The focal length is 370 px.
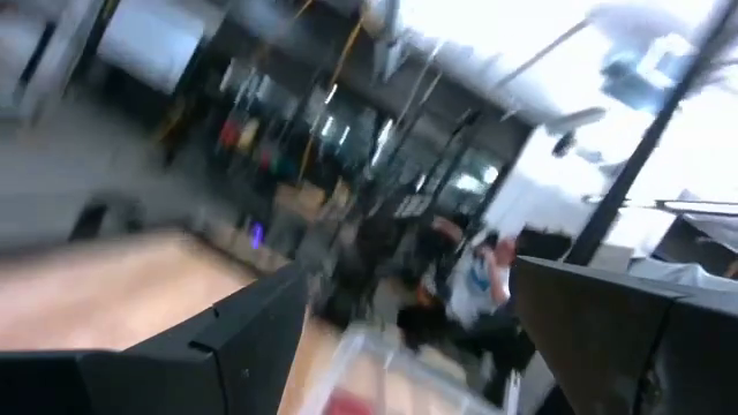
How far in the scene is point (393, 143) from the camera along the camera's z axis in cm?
386.2

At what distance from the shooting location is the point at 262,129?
11.799ft

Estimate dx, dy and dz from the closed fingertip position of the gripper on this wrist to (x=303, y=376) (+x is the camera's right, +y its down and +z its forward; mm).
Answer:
(-106, 212, 410)

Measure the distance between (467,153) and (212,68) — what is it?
267.1cm

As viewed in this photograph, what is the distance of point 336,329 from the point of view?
0.738 m

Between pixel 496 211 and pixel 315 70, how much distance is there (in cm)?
233.6

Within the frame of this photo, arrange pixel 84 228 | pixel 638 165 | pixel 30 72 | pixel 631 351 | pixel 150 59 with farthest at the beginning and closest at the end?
pixel 150 59
pixel 30 72
pixel 638 165
pixel 84 228
pixel 631 351

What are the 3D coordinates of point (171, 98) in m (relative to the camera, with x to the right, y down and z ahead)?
(-1.847, -1.035, 3.403)

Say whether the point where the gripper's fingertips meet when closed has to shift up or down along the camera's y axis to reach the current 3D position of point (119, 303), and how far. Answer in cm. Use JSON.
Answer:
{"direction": "down", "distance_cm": 9.0}

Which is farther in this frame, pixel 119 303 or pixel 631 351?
pixel 119 303

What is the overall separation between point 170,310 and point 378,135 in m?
3.486

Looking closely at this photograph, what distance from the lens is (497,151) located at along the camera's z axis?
159.70 inches

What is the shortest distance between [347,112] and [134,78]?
6.396ft

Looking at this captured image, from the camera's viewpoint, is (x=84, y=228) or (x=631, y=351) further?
(x=84, y=228)

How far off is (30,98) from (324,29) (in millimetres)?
2461

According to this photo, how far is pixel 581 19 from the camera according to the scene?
2888mm

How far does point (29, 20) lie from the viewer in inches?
105.94

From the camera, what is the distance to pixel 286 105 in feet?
11.957

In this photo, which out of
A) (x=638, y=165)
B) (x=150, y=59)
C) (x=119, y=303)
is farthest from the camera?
(x=150, y=59)

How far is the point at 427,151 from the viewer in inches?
154.70

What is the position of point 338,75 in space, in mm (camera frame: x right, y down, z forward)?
(-339, -1356, 3725)

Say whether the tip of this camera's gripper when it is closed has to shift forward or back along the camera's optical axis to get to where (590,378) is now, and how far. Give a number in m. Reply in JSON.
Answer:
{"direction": "back", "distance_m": 0.038}

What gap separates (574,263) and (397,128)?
10.561ft

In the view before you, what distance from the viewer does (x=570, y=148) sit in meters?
4.014

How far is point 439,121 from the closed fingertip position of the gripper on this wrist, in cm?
402.5

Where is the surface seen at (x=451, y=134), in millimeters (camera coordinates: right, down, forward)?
(842, -819, 3977)

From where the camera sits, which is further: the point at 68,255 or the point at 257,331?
the point at 68,255
